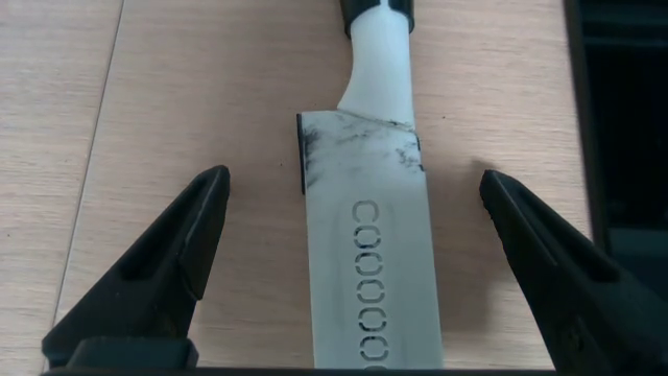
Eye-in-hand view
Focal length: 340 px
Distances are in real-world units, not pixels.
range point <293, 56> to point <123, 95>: 8 centimetres
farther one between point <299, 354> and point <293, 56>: Point <293, 56>
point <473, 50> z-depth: 16 centimetres
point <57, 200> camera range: 14 centimetres
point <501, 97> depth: 16 centimetres
